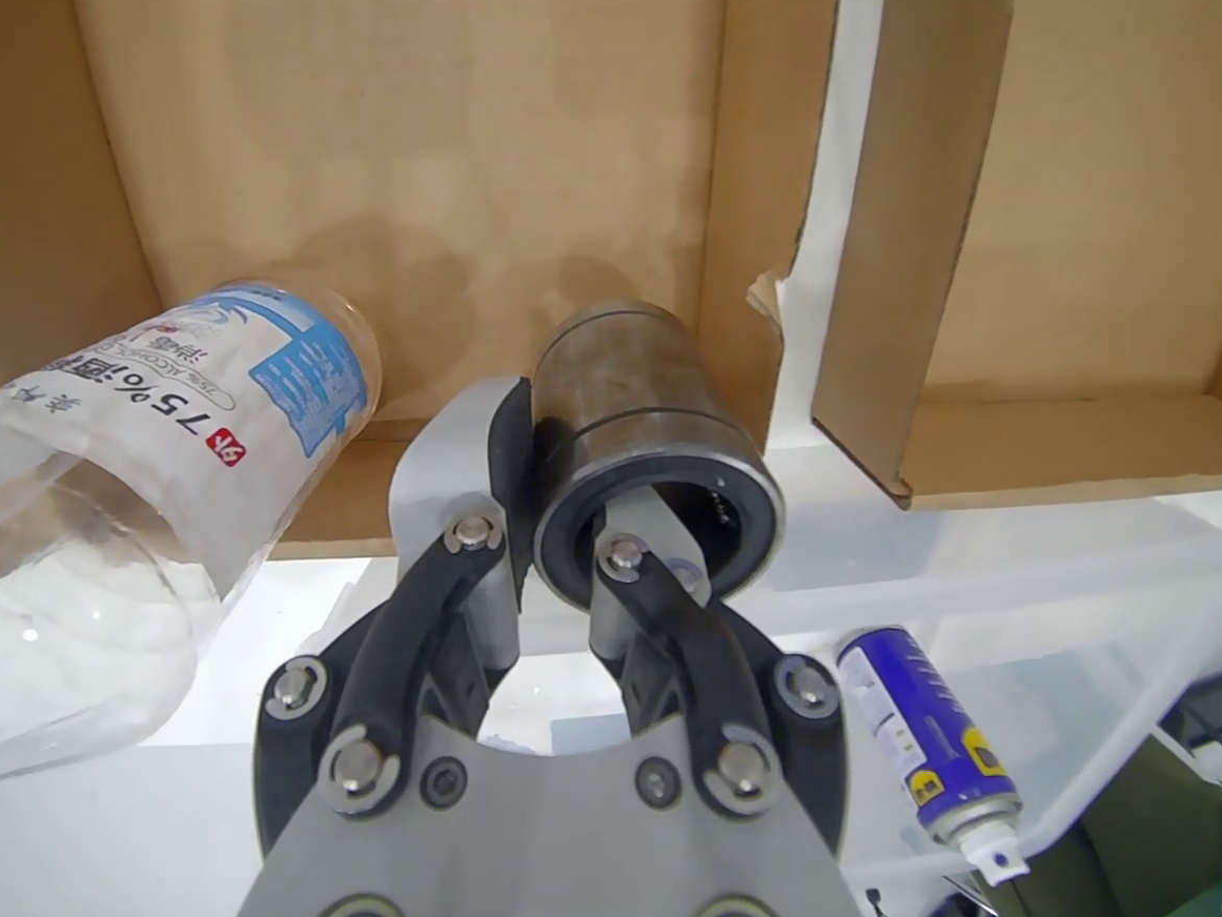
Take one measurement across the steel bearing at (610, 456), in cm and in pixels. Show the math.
Real size: about 5.3 cm
Opposite edges: (530, 463), (754, 445)
Size in the image = sqrt((754 - 530)^2 + (463 - 445)^2) = 225 px
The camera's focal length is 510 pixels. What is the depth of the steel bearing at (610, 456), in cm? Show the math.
Distance = focal length * real size / size in the image = 510 * 5.3 / 225 = 12.0 cm
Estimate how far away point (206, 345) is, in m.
0.12
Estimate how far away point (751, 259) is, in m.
0.14
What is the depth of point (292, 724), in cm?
6.9
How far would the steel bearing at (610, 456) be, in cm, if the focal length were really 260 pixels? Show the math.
Distance = focal length * real size / size in the image = 260 * 5.3 / 225 = 6.1 cm
